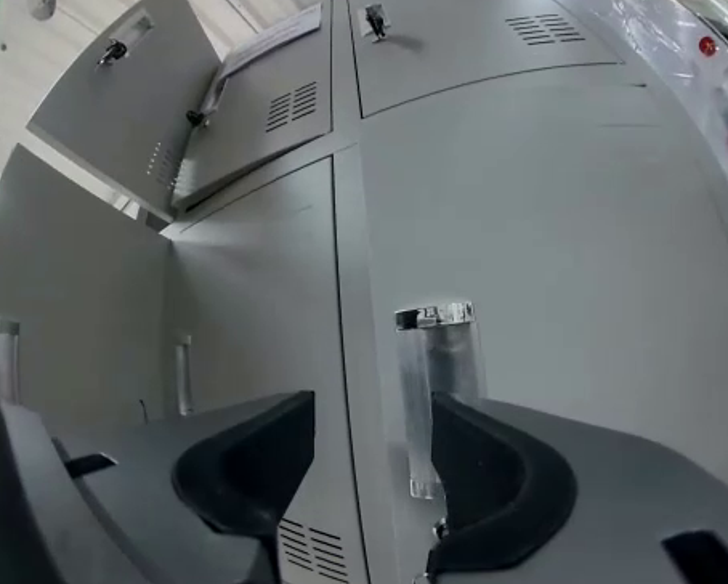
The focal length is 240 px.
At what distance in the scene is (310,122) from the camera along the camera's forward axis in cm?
21.5

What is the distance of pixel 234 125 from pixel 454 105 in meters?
0.29

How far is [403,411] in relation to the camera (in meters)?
0.14

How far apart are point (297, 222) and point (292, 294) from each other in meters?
0.06

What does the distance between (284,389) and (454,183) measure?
19.6 cm

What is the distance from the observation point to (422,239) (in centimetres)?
15.0

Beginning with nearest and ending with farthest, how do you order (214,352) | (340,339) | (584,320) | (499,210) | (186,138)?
(584,320)
(499,210)
(340,339)
(214,352)
(186,138)

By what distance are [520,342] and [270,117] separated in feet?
1.10

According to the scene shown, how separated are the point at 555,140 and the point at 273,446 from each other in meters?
0.22

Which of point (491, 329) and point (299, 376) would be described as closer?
point (491, 329)

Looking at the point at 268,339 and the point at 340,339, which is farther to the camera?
the point at 268,339

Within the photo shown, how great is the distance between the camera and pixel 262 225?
0.721 feet

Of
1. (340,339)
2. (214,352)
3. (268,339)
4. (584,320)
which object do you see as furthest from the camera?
(214,352)

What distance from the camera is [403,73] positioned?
17.9cm

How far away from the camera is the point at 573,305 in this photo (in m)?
0.11

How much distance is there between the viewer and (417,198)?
0.16 metres

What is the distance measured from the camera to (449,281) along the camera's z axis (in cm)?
13.9

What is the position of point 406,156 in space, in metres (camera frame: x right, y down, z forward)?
(0.032, -0.102, 0.164)

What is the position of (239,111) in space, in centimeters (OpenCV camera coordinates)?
(-18.0, -25.2, 27.1)

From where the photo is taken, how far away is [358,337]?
0.16 meters

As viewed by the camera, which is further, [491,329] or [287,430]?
[491,329]

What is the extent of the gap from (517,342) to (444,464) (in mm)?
76

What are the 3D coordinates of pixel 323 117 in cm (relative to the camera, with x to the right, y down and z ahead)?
(-4.3, -17.6, 21.0)
